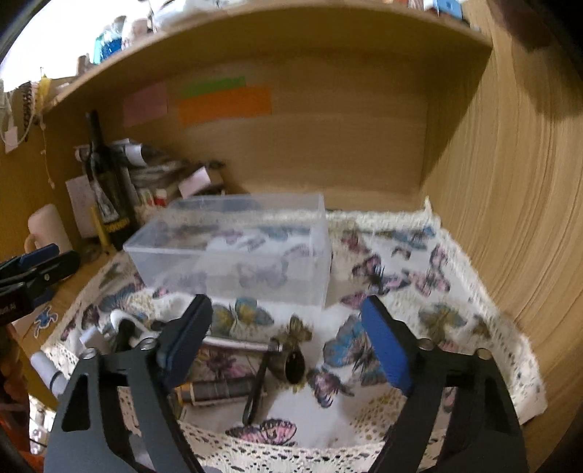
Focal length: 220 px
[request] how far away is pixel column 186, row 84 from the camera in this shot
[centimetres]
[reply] Close to 35.6 cm.
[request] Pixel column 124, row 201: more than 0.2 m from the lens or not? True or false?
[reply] true
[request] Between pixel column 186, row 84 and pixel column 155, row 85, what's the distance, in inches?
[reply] Close to 3.4 in.
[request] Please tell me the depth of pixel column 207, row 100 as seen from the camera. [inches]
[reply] About 14.9 in from the camera.
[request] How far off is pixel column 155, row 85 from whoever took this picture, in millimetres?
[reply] That's 353 mm.
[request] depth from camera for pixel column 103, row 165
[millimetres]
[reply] Approximately 289 mm.
